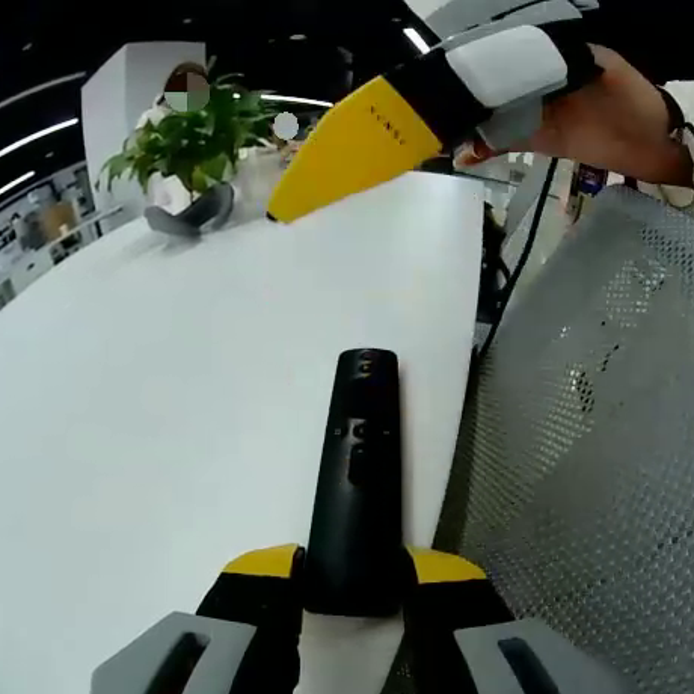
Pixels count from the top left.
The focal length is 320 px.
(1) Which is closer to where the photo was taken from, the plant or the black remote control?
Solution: the black remote control
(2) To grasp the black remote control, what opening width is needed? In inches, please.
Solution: 1.3 inches
